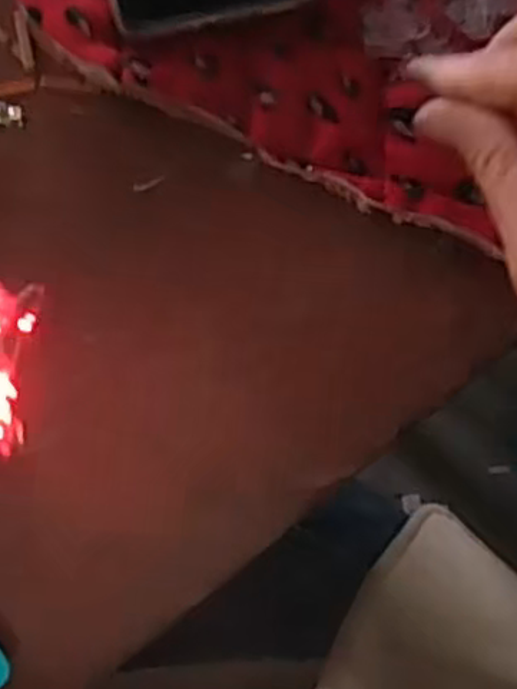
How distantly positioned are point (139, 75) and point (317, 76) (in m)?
0.064

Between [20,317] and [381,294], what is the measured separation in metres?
0.141

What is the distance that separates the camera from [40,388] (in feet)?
1.089

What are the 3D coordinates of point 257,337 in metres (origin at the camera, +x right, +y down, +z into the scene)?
(-0.001, -0.003, 0.340)

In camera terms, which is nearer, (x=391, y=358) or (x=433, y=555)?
(x=391, y=358)

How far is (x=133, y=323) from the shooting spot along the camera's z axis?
339 mm

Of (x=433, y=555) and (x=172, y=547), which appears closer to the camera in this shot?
(x=172, y=547)

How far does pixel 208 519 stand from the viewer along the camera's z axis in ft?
1.076

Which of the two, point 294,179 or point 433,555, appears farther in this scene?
point 433,555

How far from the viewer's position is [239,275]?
1.119 feet

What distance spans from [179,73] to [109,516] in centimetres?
15.9

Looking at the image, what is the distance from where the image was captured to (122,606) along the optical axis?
1.052 feet

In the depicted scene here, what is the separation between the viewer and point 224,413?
336mm

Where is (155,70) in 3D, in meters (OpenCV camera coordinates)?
(-0.037, -0.098, 0.339)

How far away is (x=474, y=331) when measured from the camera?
1.121 feet

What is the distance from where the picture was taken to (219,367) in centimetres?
33.8

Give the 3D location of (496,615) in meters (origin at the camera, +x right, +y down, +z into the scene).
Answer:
(0.120, 0.137, 0.485)

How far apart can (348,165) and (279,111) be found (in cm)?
3.2

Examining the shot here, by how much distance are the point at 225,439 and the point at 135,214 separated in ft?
0.286

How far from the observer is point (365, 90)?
0.346m

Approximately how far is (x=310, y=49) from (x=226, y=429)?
5.53 inches
